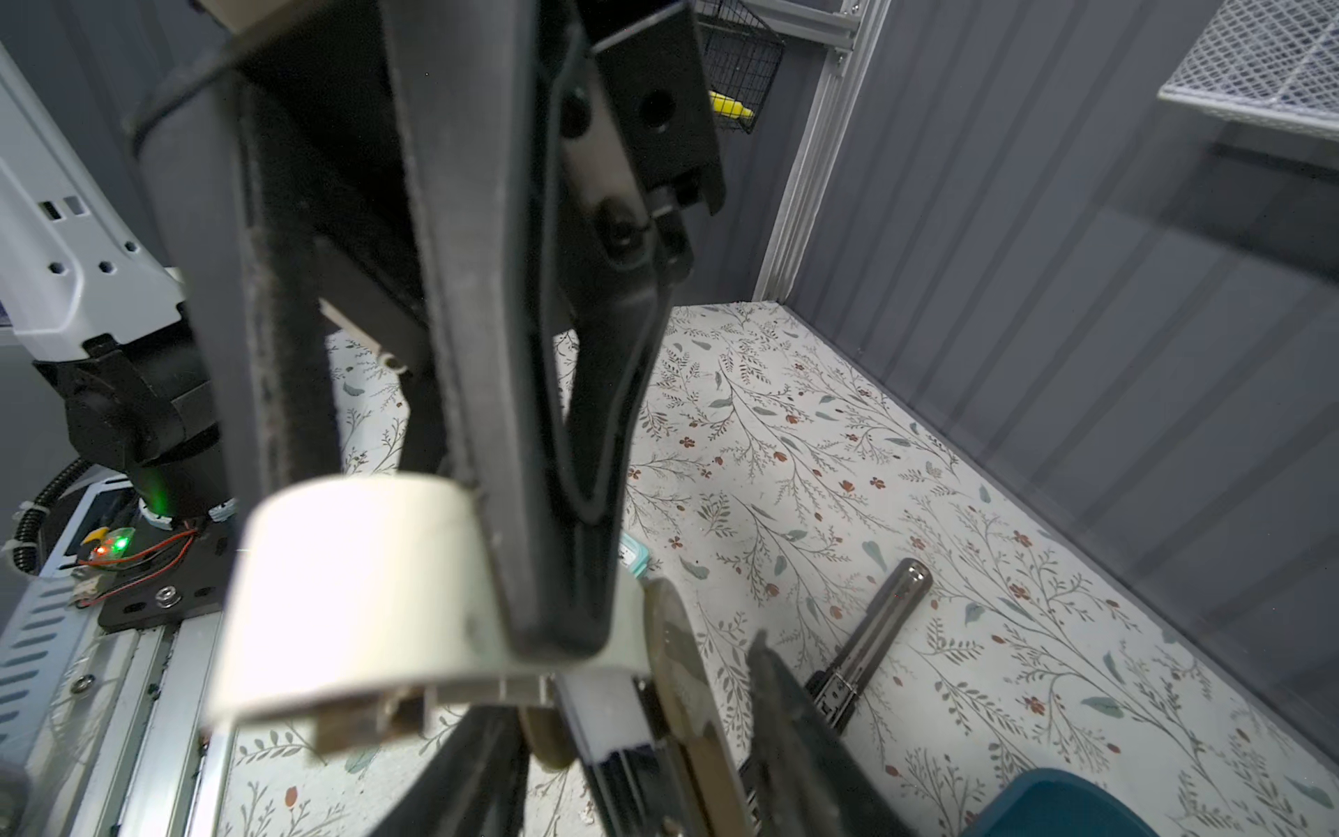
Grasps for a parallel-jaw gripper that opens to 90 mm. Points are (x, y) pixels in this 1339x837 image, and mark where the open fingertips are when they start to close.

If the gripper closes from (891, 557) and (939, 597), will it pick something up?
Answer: No

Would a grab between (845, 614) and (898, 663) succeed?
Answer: Yes

